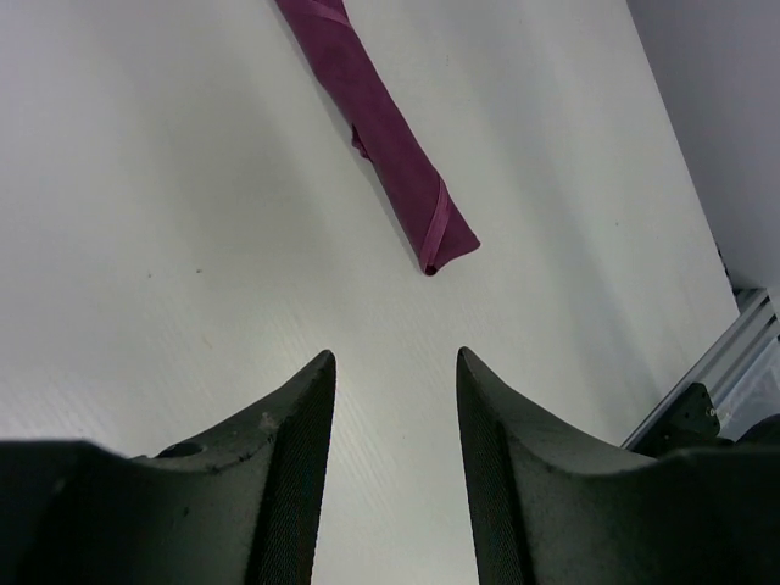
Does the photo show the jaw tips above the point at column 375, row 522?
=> Yes.
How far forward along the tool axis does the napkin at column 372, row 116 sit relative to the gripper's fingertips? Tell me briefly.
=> Approx. 24.2 cm.
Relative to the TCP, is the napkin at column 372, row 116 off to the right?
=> No.
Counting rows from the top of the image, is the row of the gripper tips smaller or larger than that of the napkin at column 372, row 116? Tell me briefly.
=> The row number is larger for the gripper tips.
